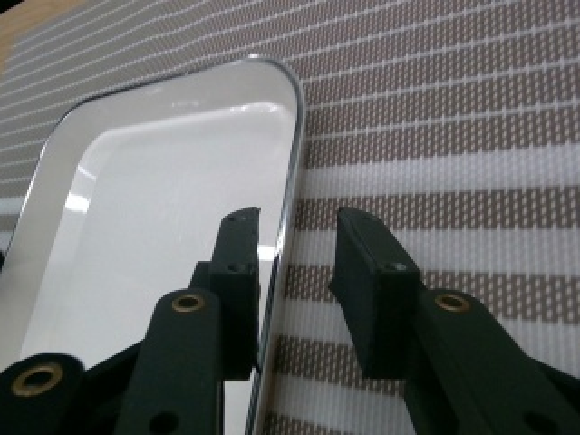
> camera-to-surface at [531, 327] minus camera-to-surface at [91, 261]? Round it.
-0.08m
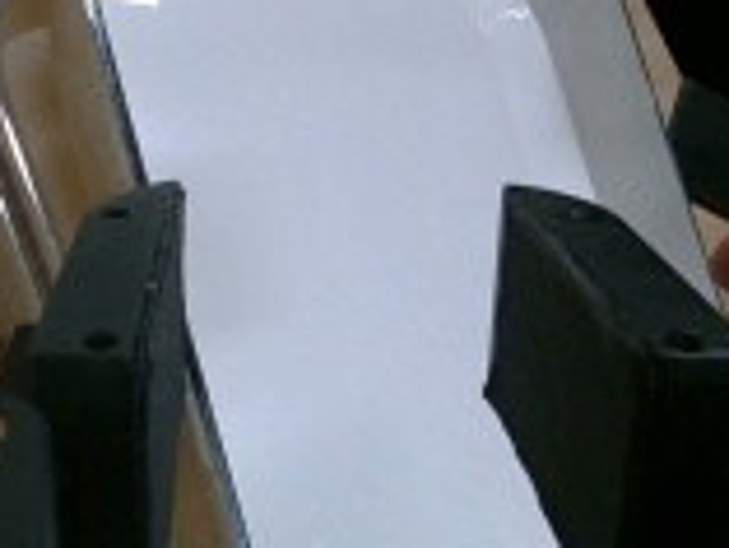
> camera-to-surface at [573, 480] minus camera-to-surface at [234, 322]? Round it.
-0.08m
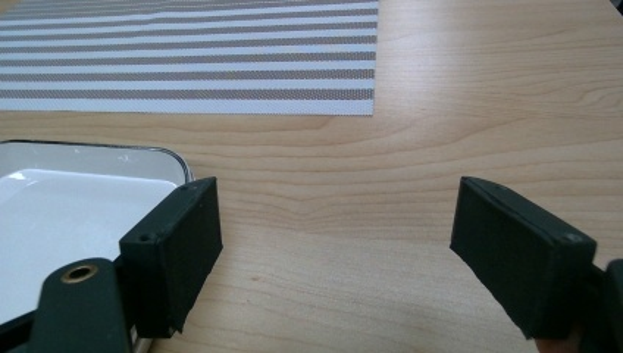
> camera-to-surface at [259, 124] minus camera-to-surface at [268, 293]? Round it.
0.07m
